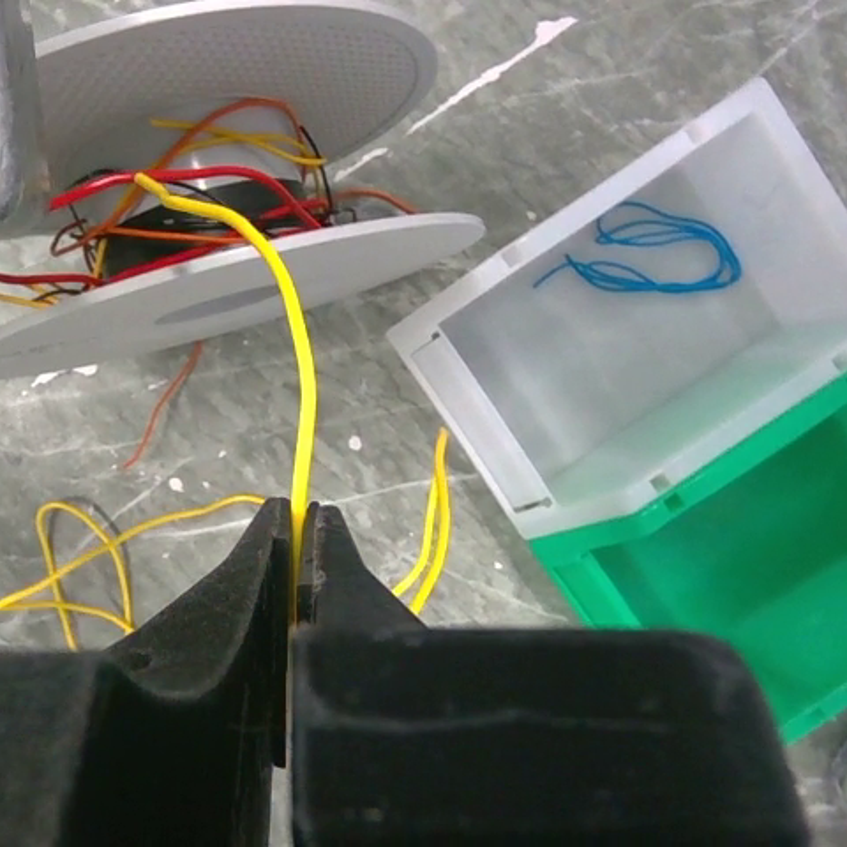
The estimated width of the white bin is 12 cm.
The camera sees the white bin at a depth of 39 cm.
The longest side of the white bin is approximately 18 cm.
